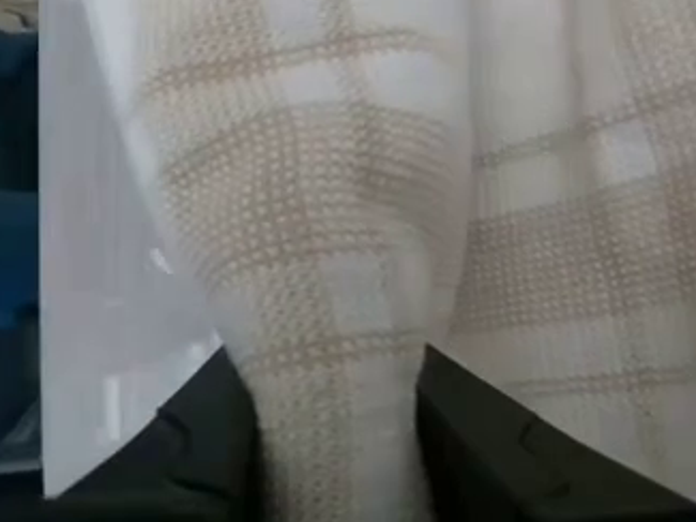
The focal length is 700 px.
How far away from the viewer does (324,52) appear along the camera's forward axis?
95 millimetres

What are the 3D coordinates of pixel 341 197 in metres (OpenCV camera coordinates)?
(-0.001, -0.008, 0.088)

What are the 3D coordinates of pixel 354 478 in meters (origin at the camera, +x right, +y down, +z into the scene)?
(0.000, 0.025, 0.080)

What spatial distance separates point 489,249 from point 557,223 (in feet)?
0.041

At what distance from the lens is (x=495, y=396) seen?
0.270 ft

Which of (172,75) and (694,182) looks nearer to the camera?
(172,75)

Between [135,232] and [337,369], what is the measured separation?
15.3 centimetres

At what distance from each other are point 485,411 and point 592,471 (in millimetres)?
14

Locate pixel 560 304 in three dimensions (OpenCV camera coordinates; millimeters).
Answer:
(37, 8, 128)

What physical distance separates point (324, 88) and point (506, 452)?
5.1 cm

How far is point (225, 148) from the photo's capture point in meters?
0.087

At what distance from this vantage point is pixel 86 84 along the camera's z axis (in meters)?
0.229

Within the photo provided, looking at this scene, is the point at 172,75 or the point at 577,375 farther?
the point at 577,375

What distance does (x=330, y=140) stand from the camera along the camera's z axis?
0.090m

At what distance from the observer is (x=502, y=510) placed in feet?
0.211

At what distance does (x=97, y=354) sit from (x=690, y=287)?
191mm

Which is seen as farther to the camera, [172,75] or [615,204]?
[615,204]

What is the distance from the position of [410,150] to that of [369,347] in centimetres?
3.0

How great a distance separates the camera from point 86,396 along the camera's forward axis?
9.75 inches

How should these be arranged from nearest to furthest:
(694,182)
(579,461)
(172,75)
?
(579,461), (172,75), (694,182)

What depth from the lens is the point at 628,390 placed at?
0.123 meters

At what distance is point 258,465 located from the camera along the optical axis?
0.074 metres

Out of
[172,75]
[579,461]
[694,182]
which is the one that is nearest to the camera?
[579,461]
